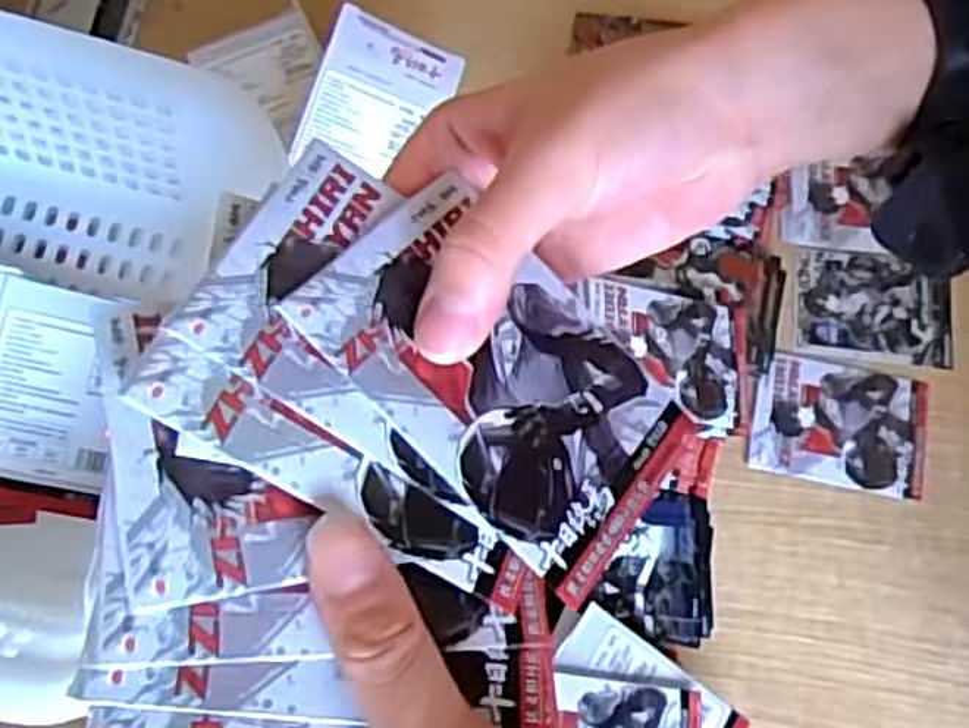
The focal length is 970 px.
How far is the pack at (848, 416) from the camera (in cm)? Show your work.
Opposite edges: (753, 409), (925, 443)
Actual size ≈ 10.5 cm
Size in the image = √((925 − 753)² + (443 − 409)²) = 175 px
Distance from the camera = focal length × actual size / size in the image = 970 × 10.5 / 175 = 58.2 cm
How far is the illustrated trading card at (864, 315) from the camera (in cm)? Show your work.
Opposite edges: (795, 297), (951, 317)
Actual size ≈ 9.8 cm
Size in the image = √((951 − 795)² + (317 − 297)²) = 157 px
Distance from the camera = focal length × actual size / size in the image = 970 × 9.8 / 157 = 60.5 cm
